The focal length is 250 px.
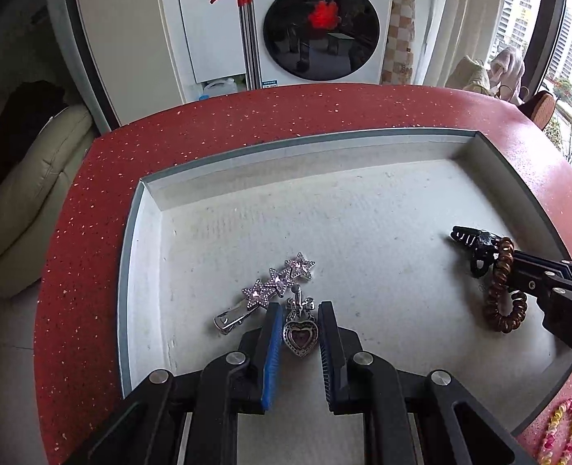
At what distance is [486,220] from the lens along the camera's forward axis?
0.16 meters

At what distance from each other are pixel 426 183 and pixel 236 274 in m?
0.16

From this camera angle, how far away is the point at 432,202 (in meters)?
0.17

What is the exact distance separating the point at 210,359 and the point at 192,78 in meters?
1.14

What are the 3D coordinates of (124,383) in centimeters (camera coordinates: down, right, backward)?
(6.6, -7.4, -8.2)

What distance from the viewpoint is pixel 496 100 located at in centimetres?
30.5

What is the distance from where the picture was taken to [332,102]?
0.26m

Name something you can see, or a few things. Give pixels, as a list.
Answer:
- cream sofa [24,194]
- washing machine [321,26]

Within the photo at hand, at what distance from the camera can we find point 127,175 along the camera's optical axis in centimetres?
21.5

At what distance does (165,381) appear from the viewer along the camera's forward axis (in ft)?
0.21

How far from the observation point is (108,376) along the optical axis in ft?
0.38

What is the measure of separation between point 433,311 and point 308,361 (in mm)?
77

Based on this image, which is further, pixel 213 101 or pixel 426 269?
pixel 213 101

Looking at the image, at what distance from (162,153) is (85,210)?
0.10m

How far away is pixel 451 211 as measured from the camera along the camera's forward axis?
0.532 feet

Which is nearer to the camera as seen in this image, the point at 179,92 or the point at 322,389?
the point at 322,389

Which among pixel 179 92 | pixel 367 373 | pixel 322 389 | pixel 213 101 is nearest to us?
pixel 367 373

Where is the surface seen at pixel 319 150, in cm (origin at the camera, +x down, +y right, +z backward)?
(-5.7, 2.3, -16.9)
